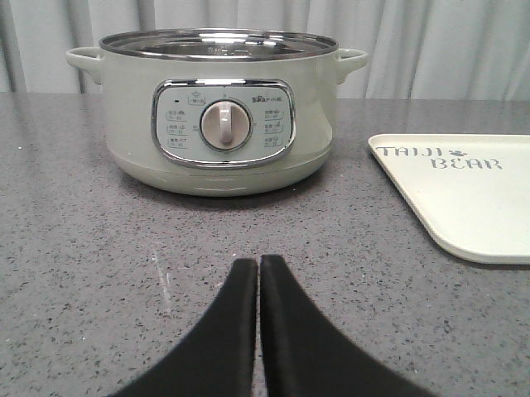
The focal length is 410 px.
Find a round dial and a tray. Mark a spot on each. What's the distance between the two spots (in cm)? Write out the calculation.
Round dial: at (225, 121), depth ≈ 32.0 cm
Tray: at (464, 184), depth ≈ 42.4 cm
Gap in the image plane ≈ 24.4 cm
Depth gap = 42.4 - 32.0 = 10.4 cm
Straight-line distance = √(gap in the image plane² + depth gap²) = √(24.4² + 10.4²) = 26.5 cm
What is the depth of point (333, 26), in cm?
73.4
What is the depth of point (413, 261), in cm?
31.0
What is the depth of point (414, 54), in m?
0.760
